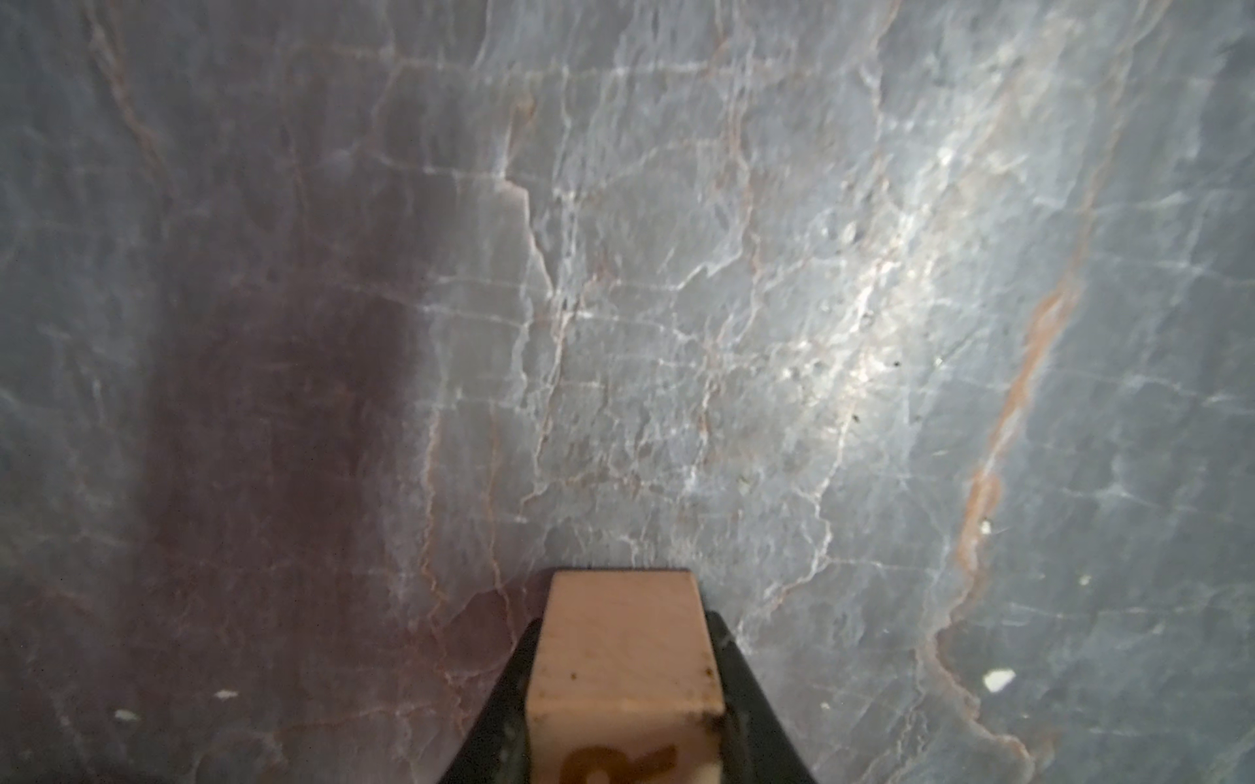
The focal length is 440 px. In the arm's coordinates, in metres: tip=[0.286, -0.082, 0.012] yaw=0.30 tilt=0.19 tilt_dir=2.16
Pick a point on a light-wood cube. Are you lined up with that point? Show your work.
Light-wood cube: at (625, 692)
Spot straight below the gripper: (623, 638)
Gap right in the picture: about 0.002 m
Gap up in the picture: about 0.013 m (measured parallel to the ground, though from here the point appears below the landing spot)
Picture right, in the arm's axes = (cos(yaw), sin(yaw)) = (cos(0.30), sin(0.30)) = (0.955, 0.296)
Picture up, in the arm's axes = (-sin(yaw), cos(yaw)) = (-0.296, 0.955)
Move = gap right * picture right + gap up * picture up = 0.002 * (0.955, 0.296) + 0.013 * (-0.296, 0.955) = (-0.002, 0.013) m
New position = tip + move = (0.286, -0.082) + (-0.002, 0.013) = (0.284, -0.069) m
Length of the move = sqrt((-0.002)^2 + 0.013^2) = 0.013 m
Lined up (within 0.02 m)? 0.013 < 0.02, so yes
